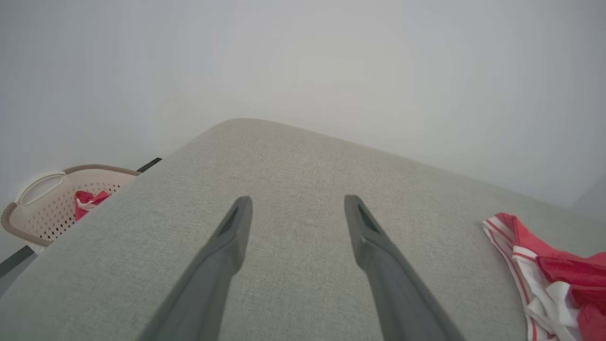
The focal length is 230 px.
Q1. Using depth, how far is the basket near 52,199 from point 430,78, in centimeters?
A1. 90.6 centimeters or so.

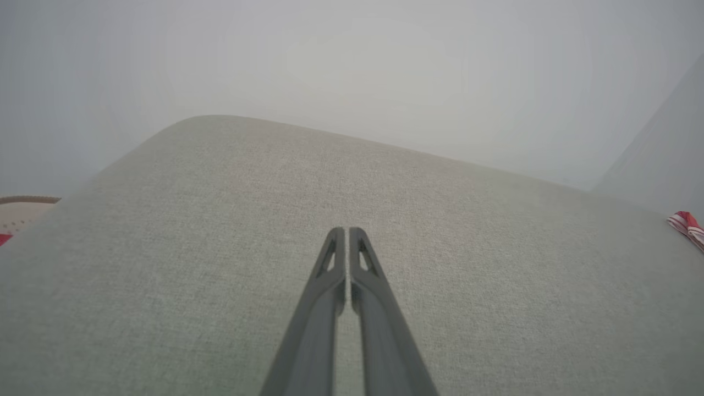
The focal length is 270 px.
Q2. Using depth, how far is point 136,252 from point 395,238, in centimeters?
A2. 22.8 centimeters or so.

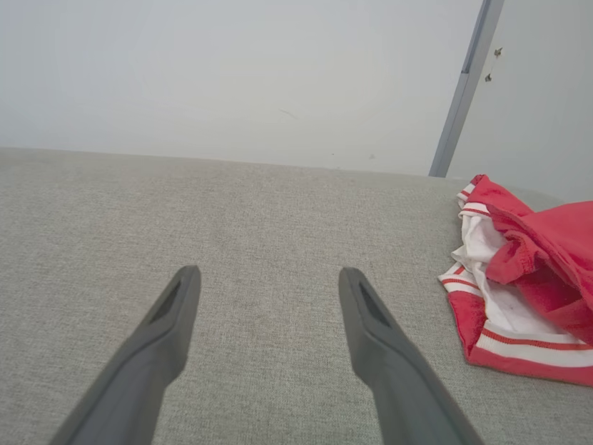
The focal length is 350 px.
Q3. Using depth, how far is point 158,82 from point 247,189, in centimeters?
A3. 30.9 centimeters or so.

